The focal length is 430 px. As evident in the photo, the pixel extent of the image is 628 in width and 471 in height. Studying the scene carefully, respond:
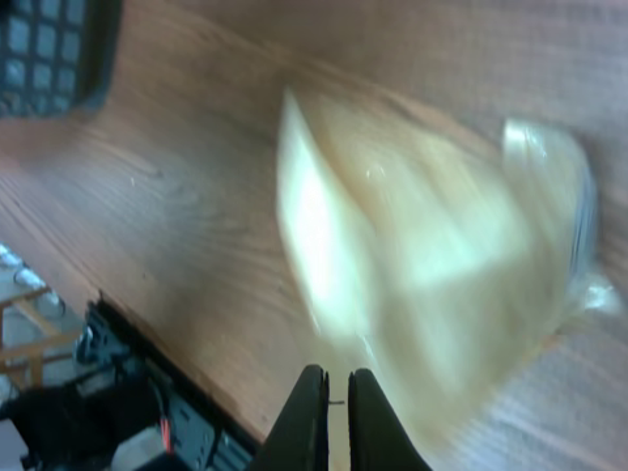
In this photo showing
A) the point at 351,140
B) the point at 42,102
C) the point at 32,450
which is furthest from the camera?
the point at 42,102

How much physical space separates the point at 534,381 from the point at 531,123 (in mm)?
174

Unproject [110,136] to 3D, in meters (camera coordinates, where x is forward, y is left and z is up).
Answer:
(0.519, 0.238, 0.117)

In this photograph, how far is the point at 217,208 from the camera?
433mm

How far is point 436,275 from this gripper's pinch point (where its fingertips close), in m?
0.22

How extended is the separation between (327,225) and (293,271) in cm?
6.2

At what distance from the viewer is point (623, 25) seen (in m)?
0.22

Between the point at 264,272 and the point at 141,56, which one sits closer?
the point at 264,272

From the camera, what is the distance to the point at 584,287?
0.833 ft

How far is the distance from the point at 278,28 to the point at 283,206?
0.15 meters

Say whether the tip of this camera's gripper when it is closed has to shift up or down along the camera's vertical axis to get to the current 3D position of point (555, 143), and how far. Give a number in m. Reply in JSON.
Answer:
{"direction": "up", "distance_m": 0.092}

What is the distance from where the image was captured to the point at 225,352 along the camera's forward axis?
457 mm

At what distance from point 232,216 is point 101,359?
273 millimetres

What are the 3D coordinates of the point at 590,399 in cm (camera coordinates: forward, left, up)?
(26.0, -18.0, -10.7)

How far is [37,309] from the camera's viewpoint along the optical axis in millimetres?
2221

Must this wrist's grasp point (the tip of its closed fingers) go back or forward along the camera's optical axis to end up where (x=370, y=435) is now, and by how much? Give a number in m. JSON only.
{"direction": "back", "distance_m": 0.031}

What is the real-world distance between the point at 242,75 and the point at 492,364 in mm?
321

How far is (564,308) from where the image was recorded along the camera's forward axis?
0.861ft

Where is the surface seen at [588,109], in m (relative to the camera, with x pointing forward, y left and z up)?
(0.239, -0.165, 0.076)

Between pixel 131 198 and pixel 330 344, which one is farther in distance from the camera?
pixel 131 198

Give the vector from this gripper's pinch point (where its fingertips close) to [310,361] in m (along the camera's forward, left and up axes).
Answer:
(0.297, 0.010, -0.082)

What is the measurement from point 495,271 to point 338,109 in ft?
0.57

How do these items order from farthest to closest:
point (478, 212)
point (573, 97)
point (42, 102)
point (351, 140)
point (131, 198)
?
point (131, 198) > point (42, 102) > point (351, 140) > point (478, 212) > point (573, 97)

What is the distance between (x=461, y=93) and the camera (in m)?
0.28

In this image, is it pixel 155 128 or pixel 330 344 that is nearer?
pixel 330 344

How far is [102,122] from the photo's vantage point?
0.52 m

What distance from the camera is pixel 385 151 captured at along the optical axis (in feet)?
1.05
